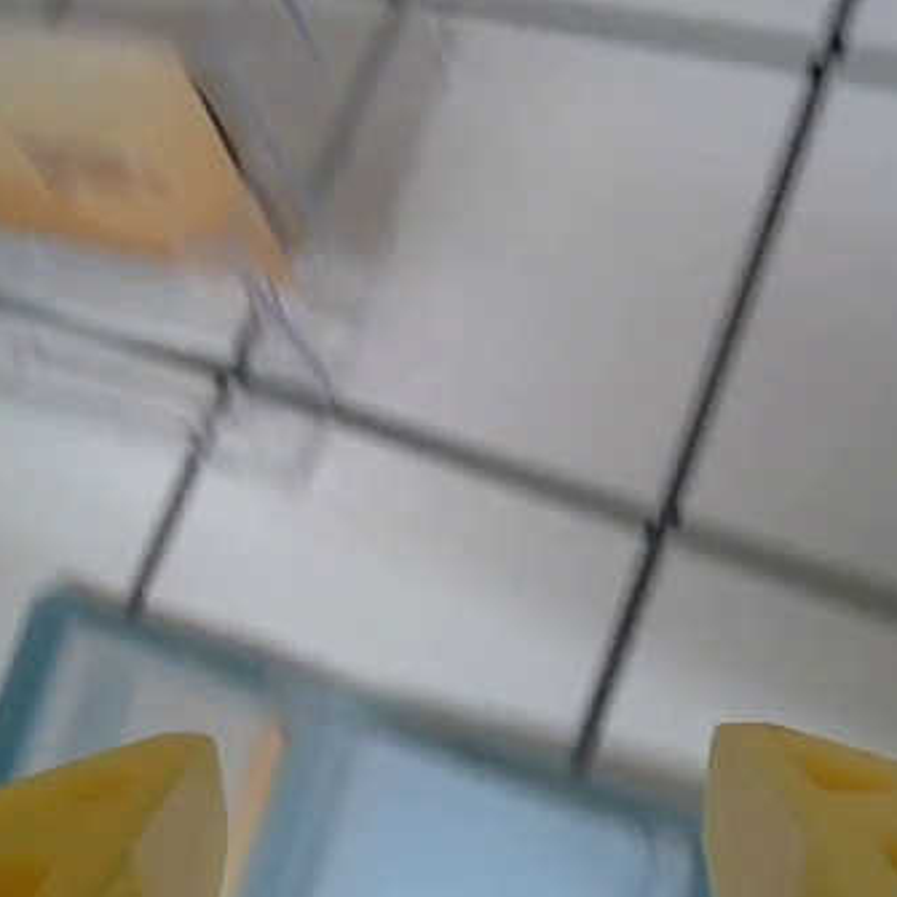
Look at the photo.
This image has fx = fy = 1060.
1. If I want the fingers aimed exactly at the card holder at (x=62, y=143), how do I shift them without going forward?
72 mm left and 27 mm up, roughly.
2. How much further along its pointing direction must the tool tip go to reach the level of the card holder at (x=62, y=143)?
I'd say 125 mm.
